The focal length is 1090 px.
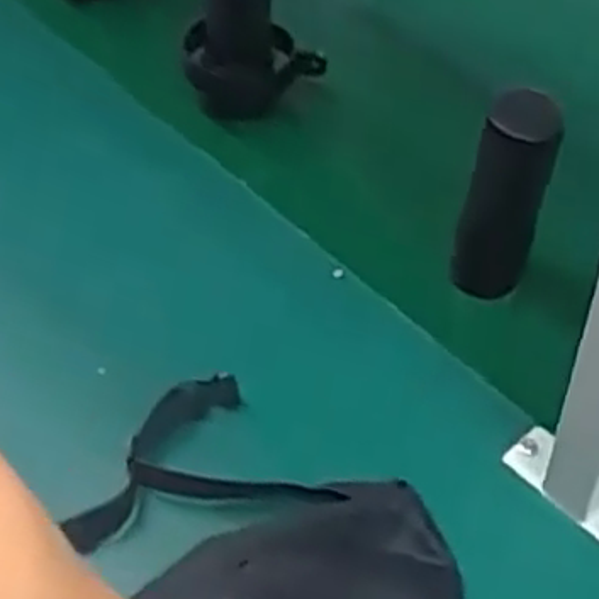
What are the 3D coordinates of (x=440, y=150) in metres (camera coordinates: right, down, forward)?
(0.122, -0.130, 0.943)

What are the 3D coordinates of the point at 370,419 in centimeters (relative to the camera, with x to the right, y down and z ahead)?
(5.1, 8.6, 77.8)

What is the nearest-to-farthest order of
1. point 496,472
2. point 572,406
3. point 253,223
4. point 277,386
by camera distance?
point 572,406, point 496,472, point 277,386, point 253,223

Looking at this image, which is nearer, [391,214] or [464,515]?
[464,515]

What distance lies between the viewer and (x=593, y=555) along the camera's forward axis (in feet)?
2.258

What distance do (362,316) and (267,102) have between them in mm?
242

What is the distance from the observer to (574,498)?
2.272 ft

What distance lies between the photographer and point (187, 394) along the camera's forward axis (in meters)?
0.740

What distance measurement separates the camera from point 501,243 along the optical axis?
79.4cm

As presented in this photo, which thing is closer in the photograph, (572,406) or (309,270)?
(572,406)

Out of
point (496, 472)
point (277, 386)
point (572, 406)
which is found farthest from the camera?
point (277, 386)

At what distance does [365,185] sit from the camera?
97.6cm

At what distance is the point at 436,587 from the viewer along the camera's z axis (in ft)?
2.179

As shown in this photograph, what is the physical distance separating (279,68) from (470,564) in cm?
49.6

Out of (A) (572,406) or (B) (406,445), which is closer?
(A) (572,406)

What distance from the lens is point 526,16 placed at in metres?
1.400

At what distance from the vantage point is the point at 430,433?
29.91 inches

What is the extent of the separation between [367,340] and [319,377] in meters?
0.048

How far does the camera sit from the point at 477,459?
0.743m

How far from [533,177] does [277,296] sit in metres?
0.225

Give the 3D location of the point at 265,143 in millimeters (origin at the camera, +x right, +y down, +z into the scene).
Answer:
(-30, -141, 997)

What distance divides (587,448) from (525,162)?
0.667ft

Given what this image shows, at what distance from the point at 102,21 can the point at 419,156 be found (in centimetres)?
39.5
